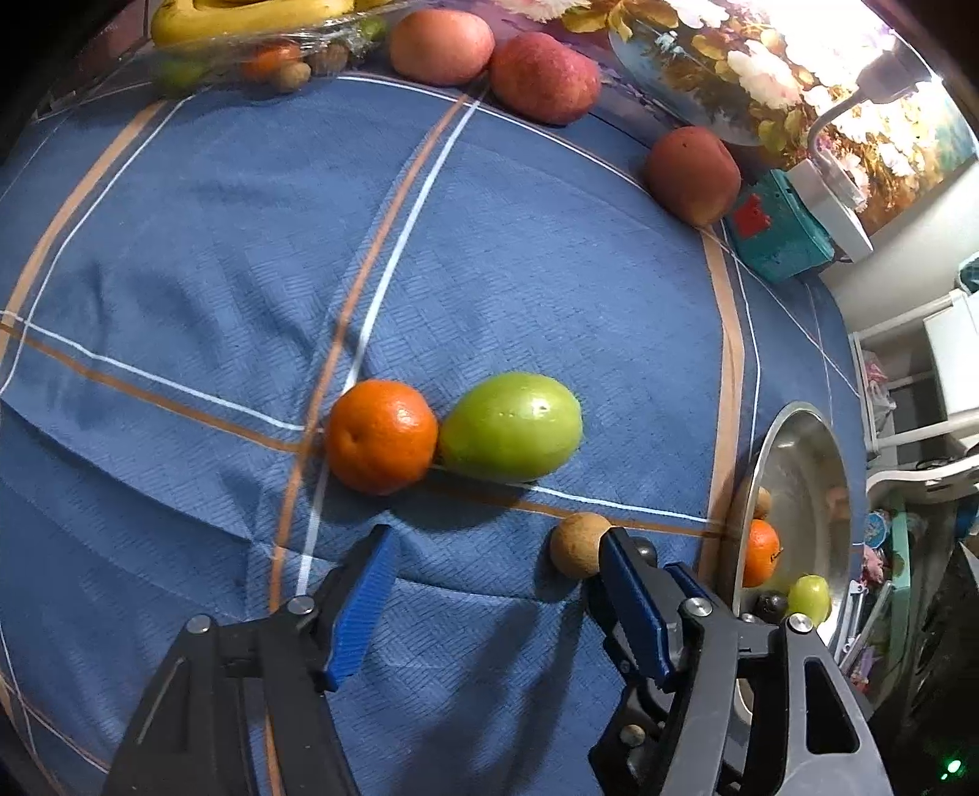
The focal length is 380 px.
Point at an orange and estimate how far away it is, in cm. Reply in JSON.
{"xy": [382, 429], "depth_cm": 10.4}
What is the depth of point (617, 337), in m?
0.174
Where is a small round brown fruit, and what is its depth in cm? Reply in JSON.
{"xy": [576, 537], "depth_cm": 13.3}
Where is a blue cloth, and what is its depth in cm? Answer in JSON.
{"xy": [185, 299], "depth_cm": 10.6}
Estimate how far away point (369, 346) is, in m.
0.132
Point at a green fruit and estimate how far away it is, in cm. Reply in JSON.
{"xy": [514, 427], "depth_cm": 11.3}
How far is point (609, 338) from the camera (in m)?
0.172
